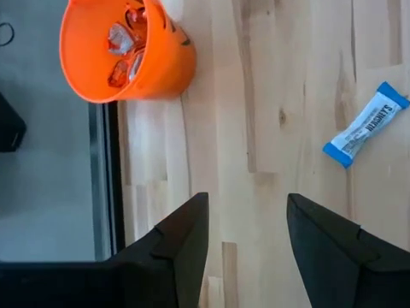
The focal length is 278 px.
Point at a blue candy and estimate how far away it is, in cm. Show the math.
Position in the image: (365, 125)
Edge pixels: (335, 159), (397, 91)
Apparent size = √((397 − 335)² + (159 − 91)²) = 92 px
True size ≈ 9.2 cm
Depth = focal length × true size ÷ apparent size = 278 × 9.2 ÷ 92 = 27.8 cm
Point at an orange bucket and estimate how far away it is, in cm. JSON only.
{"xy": [125, 47], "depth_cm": 34.8}
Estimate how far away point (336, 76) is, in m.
0.311
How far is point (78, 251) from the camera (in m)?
1.852
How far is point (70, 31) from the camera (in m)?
0.345
